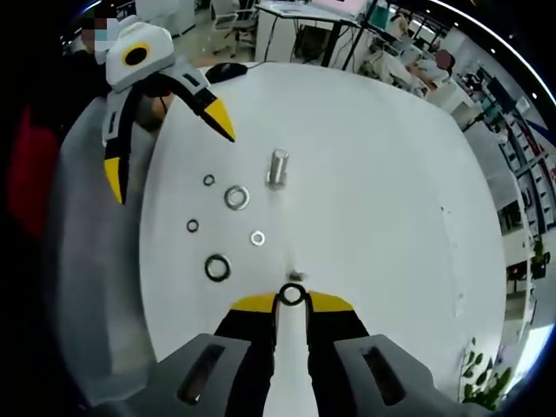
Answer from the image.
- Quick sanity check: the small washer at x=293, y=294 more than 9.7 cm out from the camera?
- yes
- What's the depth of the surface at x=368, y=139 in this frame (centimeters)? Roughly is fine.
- ~33 cm
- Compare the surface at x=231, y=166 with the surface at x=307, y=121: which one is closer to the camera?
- the surface at x=231, y=166
